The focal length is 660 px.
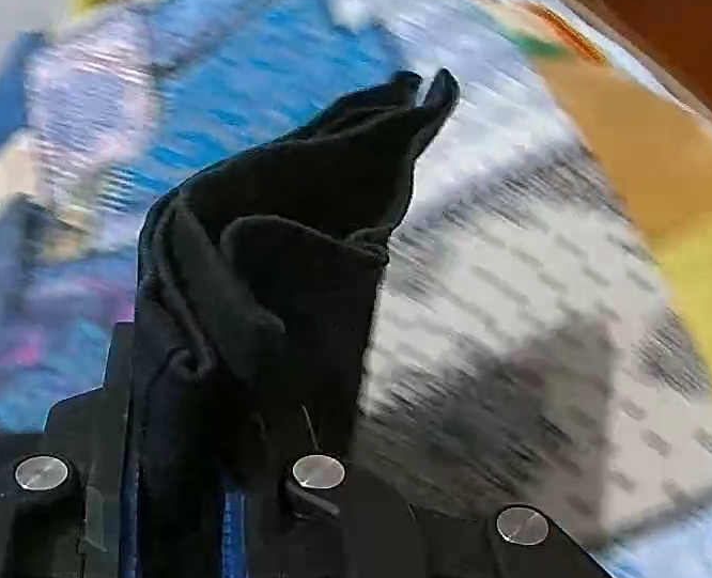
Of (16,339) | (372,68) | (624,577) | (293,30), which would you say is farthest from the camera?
(293,30)

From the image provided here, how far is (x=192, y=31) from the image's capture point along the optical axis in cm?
71.2

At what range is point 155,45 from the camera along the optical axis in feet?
2.392

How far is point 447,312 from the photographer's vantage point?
1.145 feet

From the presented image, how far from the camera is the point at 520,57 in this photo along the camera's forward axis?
446mm

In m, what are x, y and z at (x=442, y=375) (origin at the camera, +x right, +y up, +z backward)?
(0.044, -0.043, -0.327)

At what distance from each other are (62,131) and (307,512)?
2.443 ft

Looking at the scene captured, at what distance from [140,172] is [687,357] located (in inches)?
17.72

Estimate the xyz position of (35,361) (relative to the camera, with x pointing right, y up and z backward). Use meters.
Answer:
(-0.210, -0.054, -0.403)

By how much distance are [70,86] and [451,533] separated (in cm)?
80.3

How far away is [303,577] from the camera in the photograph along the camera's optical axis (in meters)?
0.074

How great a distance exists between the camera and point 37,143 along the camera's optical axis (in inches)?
28.27

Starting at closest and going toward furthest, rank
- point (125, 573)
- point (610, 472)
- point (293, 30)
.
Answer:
point (125, 573)
point (610, 472)
point (293, 30)

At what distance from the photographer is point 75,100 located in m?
0.726

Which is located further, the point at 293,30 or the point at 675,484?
the point at 293,30

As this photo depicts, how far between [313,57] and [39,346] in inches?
13.03

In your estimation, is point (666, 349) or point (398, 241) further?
point (398, 241)

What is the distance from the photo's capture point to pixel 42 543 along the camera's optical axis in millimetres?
70

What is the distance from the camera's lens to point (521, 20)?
49.9 cm

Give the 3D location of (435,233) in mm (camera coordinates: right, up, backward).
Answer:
(47, 31, -382)

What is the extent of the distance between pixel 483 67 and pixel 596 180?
13.2 centimetres

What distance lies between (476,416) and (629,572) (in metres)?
0.107

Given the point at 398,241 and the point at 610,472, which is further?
the point at 398,241
